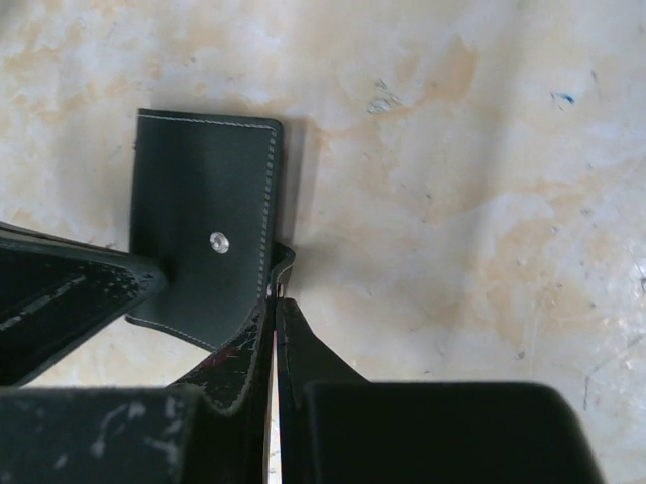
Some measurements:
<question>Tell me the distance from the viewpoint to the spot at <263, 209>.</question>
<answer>Around 6.7 inches.</answer>
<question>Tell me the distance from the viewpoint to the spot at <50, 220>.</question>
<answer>Around 9.8 inches.</answer>
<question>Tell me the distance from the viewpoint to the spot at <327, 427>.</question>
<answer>Around 1.3 inches.</answer>
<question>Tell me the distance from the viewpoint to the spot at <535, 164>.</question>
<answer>Around 5.7 inches.</answer>
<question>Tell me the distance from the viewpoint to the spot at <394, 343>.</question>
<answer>Around 6.8 inches.</answer>
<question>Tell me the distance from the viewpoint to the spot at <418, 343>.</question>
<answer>Around 6.6 inches.</answer>
